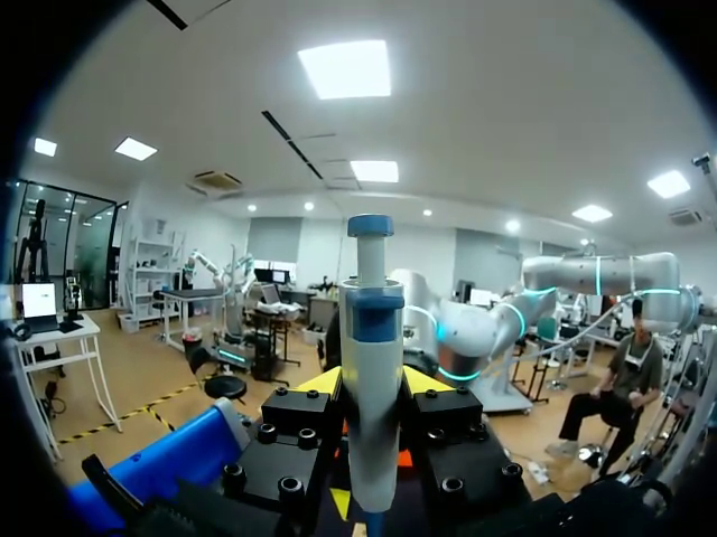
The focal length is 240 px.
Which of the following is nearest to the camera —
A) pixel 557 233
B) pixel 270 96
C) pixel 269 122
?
pixel 270 96

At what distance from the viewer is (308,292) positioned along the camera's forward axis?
15.208 ft

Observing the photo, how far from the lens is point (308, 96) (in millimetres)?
1496

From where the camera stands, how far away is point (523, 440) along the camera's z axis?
131.8 centimetres

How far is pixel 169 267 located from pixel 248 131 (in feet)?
10.788

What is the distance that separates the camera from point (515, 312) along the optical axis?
1.553 ft

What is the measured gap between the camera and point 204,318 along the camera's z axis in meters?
4.077

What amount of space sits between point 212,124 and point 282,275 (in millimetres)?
4156

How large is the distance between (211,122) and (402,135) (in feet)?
6.601

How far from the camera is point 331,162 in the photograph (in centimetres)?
282.2

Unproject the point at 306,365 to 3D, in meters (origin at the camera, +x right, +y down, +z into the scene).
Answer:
(-0.813, 1.090, 2.834)

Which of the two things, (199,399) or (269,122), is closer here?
(199,399)

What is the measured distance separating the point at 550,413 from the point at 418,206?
12.519 feet

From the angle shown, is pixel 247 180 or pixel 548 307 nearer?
pixel 548 307

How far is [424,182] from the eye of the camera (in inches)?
127.10

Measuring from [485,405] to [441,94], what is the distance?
2724mm

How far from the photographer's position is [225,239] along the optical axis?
16.644 feet

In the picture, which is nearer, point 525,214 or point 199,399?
point 199,399

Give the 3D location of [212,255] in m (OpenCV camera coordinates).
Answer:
(-3.652, -0.570, 4.621)

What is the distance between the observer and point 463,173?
272.7cm

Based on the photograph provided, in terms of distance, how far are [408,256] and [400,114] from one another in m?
3.781

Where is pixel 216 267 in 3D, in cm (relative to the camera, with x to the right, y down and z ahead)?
(-177.6, -14.2, 234.7)

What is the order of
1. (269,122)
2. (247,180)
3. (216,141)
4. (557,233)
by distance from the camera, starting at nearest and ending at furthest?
(269,122), (216,141), (247,180), (557,233)
